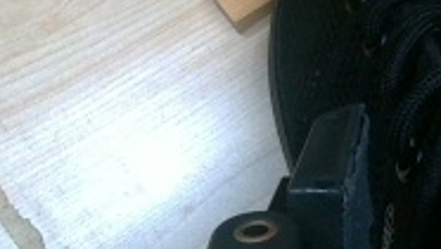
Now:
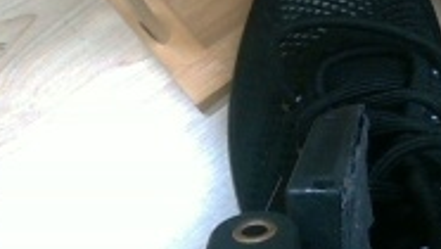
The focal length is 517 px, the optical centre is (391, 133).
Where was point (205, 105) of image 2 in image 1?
[243, 25]
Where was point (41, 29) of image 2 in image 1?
out of view
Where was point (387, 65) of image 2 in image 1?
out of view
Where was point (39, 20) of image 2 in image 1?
out of view
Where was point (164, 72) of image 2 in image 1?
out of view
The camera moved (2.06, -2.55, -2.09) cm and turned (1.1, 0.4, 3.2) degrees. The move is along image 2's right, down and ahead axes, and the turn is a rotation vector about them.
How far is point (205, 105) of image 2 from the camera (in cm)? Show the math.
Same point in image 1: (243, 25)
Lens distortion: small
Without the rotation = (243, 25) rotated by (-1.1, -0.4, -3.2) degrees = (234, 44)
Parallax in y = 44 − 105 = -61 px
Pixels from centre = 44 − 133 = -89 px
Depth = (focal length × move down − pixels from centre × move ahead) / parallax = (517 × (-2.55) − (-89) × (-2.09)) / (-61) = (-1318.35 − 186.01) / (-61) = -1504.36 / (-61) = 24.7 cm
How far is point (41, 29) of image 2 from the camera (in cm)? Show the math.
Same point in image 1: out of view, so can't triangulate
Depth by eye ≈ 25.3 cm
